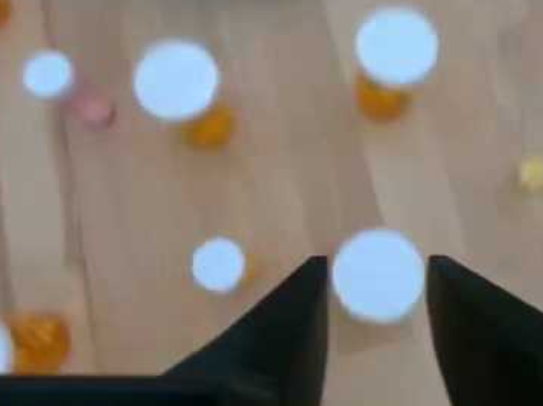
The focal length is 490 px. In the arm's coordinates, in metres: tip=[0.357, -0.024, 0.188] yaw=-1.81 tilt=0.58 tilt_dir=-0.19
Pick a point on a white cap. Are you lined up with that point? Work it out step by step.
White cap: at (379, 265)
Where the gripper would land: (360, 287)
Offset right in the image ≈ 0.010 m
Offset up in the image ≈ 0.011 m
Image right, in the arm's axes = (cos(yaw), sin(yaw)) = (cos(-1.81), sin(-1.81)) = (-0.237, -0.972)
Image up, in the arm's axes = (-sin(yaw), cos(yaw)) = (0.972, -0.237)
Move = offset right * image right + offset up * image up = 0.010 * (-0.237, -0.972) + 0.011 * (0.972, -0.237) = (0.008, -0.012) m
Goal = tip + move = (0.357, -0.024) + (0.008, -0.012) = (0.365, -0.036) m
Length of the move = sqrt(0.008^2 + (-0.012)^2) = 0.014 m
Lined up (within 0.02 m)? 0.014 < 0.02, so yes
